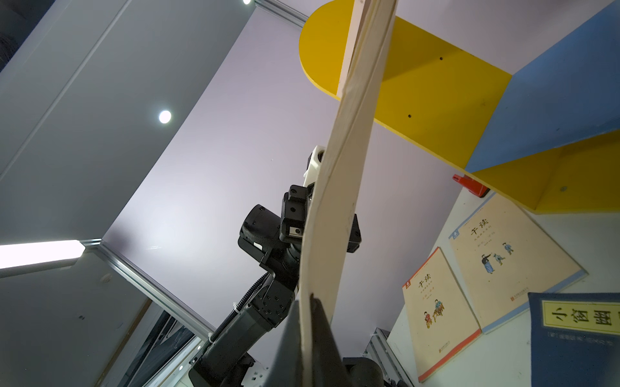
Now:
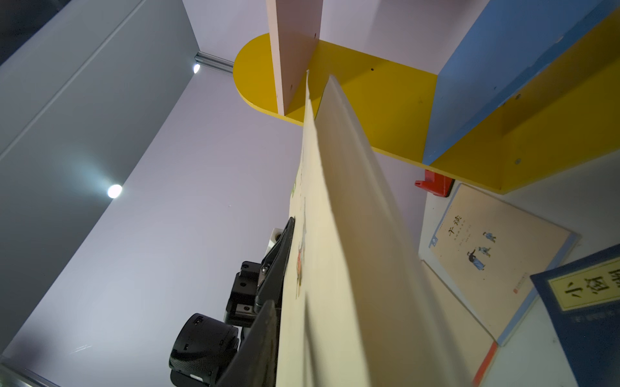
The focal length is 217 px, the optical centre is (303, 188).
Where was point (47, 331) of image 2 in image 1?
[131, 229]
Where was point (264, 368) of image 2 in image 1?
on the gripper
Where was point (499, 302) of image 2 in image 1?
[494, 302]
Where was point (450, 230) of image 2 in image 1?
[474, 230]
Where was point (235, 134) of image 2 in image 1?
[285, 90]
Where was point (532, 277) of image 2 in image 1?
[530, 293]
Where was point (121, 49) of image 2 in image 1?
out of view
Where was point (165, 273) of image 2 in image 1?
[215, 206]
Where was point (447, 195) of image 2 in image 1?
[481, 196]
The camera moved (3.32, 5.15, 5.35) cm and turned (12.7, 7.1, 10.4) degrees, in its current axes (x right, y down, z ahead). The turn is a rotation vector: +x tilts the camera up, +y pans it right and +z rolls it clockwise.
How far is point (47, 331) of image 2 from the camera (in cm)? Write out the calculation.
Match in image 1: (131, 229)
Lens distortion: small, but non-square pixels can throw off triangulation
Depth by eye ≈ 58.5 cm
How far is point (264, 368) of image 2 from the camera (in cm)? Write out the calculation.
Match in image 1: it moves with the camera, so can't triangulate
Depth by eye ≈ 7.2 cm
